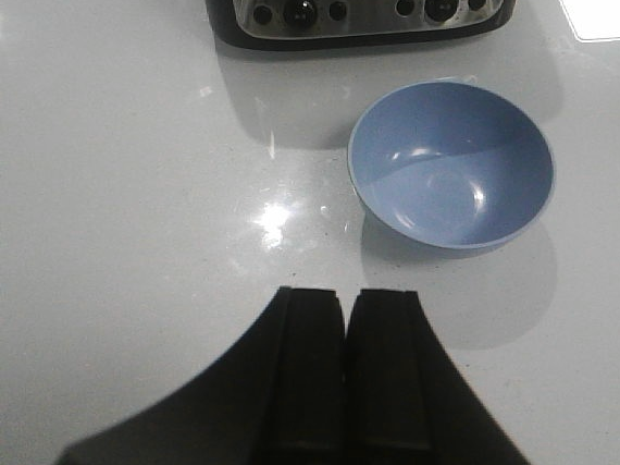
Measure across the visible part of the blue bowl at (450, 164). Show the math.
Physical size ~ 13.1 cm
Edge pixels: (357, 124), (544, 206)
Apparent size = sqrt((544 - 357)**2 + (206 - 124)**2) = 204 px
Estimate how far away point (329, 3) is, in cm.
43.1
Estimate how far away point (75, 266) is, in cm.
36.7
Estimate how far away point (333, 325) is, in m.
0.101
